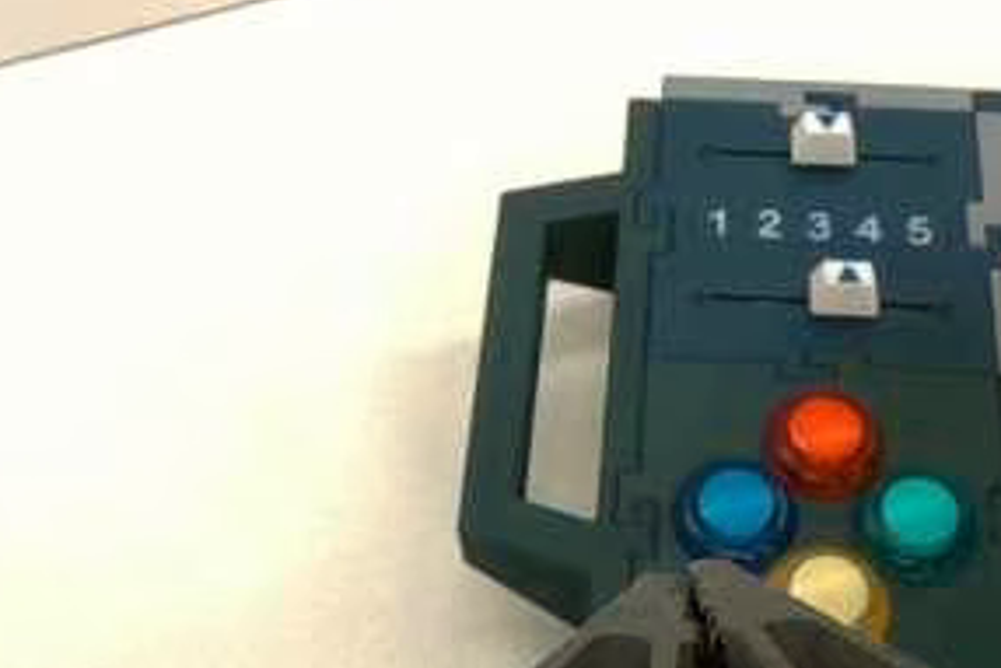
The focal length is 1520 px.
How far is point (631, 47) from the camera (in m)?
0.614
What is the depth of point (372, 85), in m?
0.606
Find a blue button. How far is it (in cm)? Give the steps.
Position in the image: (740, 519)
Opposite edges: (682, 502), (792, 521)
Size in pixels = √((792 - 682)² + (521 - 502)²) = 112 px
Real size ≈ 2.9 cm
Distance from the camera = focal length · real size / size in pixels = 1520 · 2.9 / 112 = 39.4 cm
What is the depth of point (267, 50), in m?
0.616
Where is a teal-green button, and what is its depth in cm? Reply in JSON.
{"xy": [915, 505], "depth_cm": 39.3}
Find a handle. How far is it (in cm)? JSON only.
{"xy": [533, 547], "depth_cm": 39.9}
